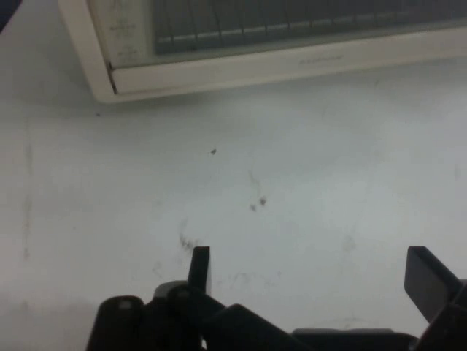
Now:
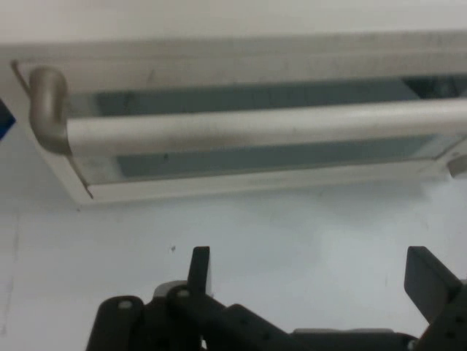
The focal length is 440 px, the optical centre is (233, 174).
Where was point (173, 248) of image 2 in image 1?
[213, 151]
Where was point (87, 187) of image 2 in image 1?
[111, 73]
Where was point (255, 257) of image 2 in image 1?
[308, 157]
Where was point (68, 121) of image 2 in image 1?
out of view
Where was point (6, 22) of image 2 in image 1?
out of view
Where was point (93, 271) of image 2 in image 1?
[125, 182]
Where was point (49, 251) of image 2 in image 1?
[70, 162]
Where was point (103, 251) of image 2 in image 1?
[134, 160]
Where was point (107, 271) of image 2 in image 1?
[141, 181]
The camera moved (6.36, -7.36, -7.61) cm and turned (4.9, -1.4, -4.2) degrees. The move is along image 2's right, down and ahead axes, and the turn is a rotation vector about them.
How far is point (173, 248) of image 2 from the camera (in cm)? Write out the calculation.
Same point in image 1: (213, 151)
Lens distortion: small
Corrected for the turn = (213, 151) rotated by (-4.9, 1.4, 4.2) degrees = (224, 188)
Shift in y = 188 - 248 = -60 px
Pixels from centre = 188 - 174 = 14 px
Depth = (focal length * move down - pixels from centre * move ahead) / shift = (440 * (-7.36) - 14 * (-7.61)) / (-60) = (-3238.4 - (-106.54)) / (-60) = -3131.86 / (-60) = 52.2 cm
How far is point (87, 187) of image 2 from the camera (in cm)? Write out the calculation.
Same point in image 1: (111, 73)
Lens distortion: small
Corrected for the turn = (111, 73) rotated by (-4.9, 1.4, 4.2) degrees = (131, 104)
Shift in y = 104 - 187 = -83 px
Pixels from centre = 104 - 174 = -70 px
Depth = (focal length * move down - pixels from centre * move ahead) / shift = (440 * (-7.36) - (-70) * (-7.61)) / (-83) = (-3238.4 - 532.7) / (-83) = -3771.1 / (-83) = 45.4 cm
